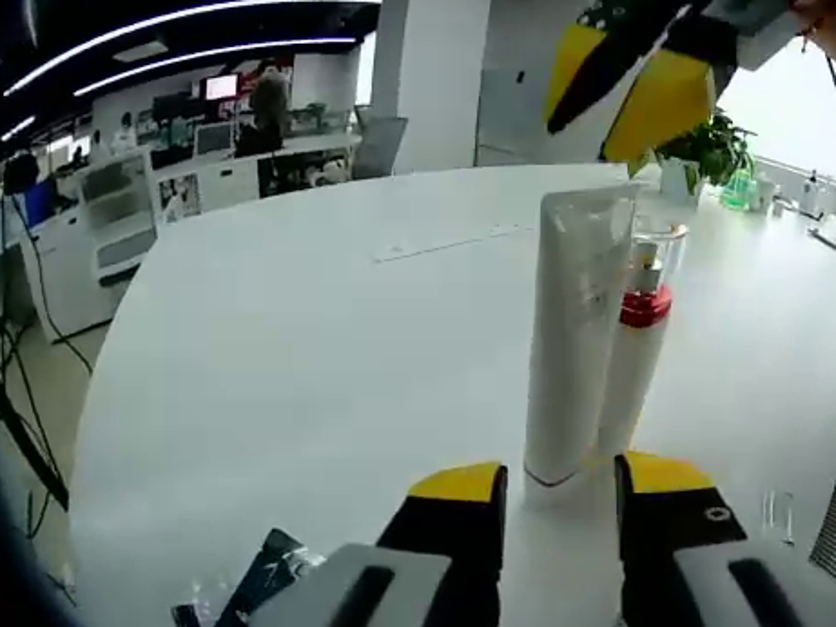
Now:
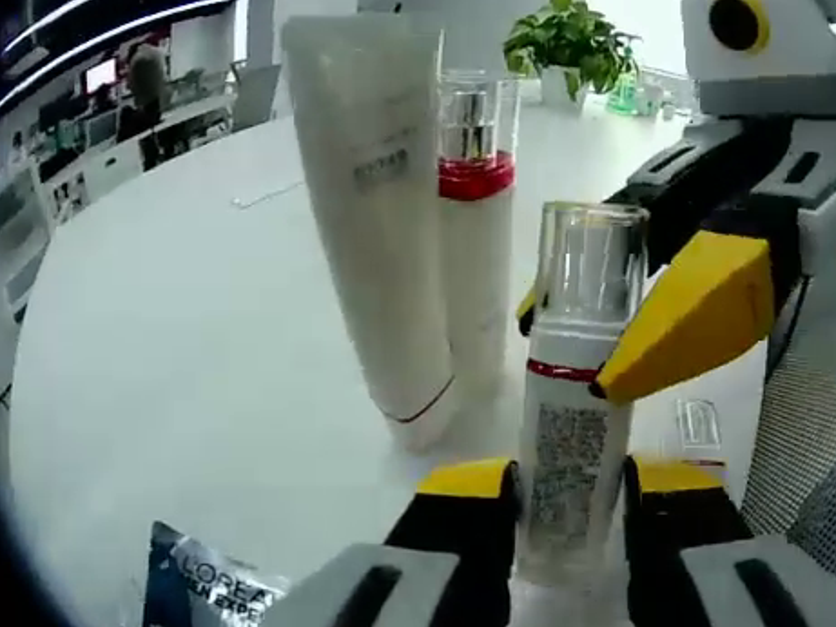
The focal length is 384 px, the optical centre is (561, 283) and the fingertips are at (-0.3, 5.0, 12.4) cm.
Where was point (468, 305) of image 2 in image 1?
[623, 404]
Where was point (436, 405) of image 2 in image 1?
[574, 476]
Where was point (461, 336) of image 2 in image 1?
[609, 426]
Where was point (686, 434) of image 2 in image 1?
[767, 517]
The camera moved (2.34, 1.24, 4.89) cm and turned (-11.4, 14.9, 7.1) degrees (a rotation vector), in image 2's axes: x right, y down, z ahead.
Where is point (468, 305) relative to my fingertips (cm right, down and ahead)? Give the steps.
In image 1: (623, 404)
Lens distortion: too large to triangulate
Depth ≈ 16.9 cm
Right of the camera = (x − centre x) × depth ÷ focal length = (468 − 561) × 16.9 ÷ 384 = -4.1 cm
Down from the camera = (y − centre y) × depth ÷ focal length = (305 − 283) × 16.9 ÷ 384 = 1.0 cm
From the fingertips = (right, down, depth) − fingertips = (-4.1, 1.0, 16.9) − (-0.3, 5.0, 12.4) = (-3.8, -4.0, 4.5) cm
Is that point where the fingertips would close? no
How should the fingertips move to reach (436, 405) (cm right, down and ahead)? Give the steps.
In image 1: (574, 476)
Lens distortion: too large to triangulate
Depth ≈ 17.1 cm
Right of the camera ≈ -6.0 cm
Down from the camera ≈ 5.8 cm
From the fingertips = (right, down, depth) − fingertips = (-6.0, 5.8, 17.1) − (-0.3, 5.0, 12.4) = (-5.7, 0.8, 4.7) cm
Is that point where the fingertips would close? no
